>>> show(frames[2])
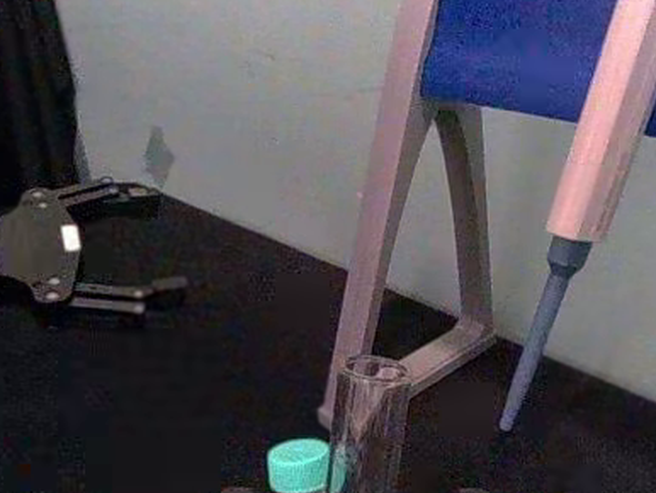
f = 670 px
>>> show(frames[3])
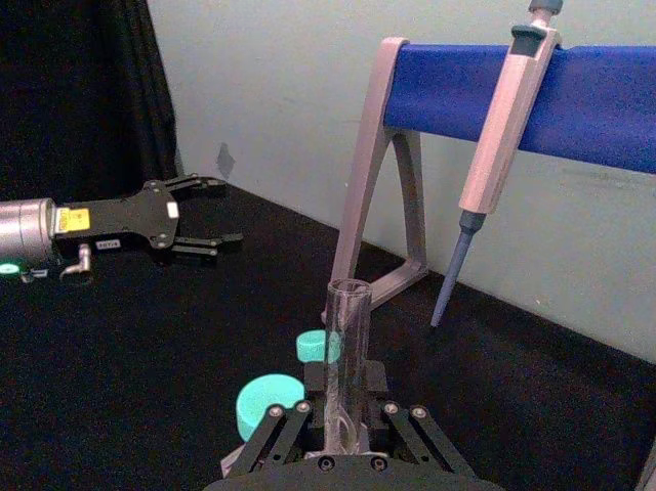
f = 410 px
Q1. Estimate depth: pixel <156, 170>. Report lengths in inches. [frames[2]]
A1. 33.5

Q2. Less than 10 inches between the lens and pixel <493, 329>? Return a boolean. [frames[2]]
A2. False

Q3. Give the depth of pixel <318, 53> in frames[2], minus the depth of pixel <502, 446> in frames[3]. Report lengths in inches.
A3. 11.4

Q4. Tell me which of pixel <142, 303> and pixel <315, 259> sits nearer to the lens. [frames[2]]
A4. pixel <142, 303>

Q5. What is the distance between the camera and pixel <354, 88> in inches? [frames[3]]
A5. 20.9

